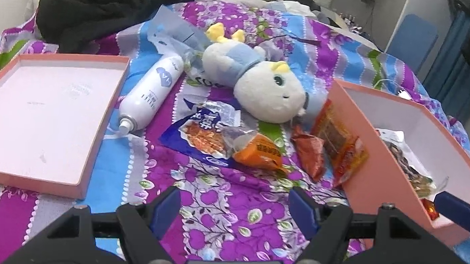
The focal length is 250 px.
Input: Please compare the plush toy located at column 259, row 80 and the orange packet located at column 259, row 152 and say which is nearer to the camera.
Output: The orange packet.
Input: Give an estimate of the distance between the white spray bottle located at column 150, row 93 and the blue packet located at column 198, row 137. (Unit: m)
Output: 0.109 meters.
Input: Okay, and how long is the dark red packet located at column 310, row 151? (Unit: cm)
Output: 9.0 centimeters.
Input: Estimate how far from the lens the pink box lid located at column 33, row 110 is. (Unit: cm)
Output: 35.0 centimeters.
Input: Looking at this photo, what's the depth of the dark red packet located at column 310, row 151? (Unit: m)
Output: 0.423 meters.
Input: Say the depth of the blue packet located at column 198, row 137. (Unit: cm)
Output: 38.8 centimeters.
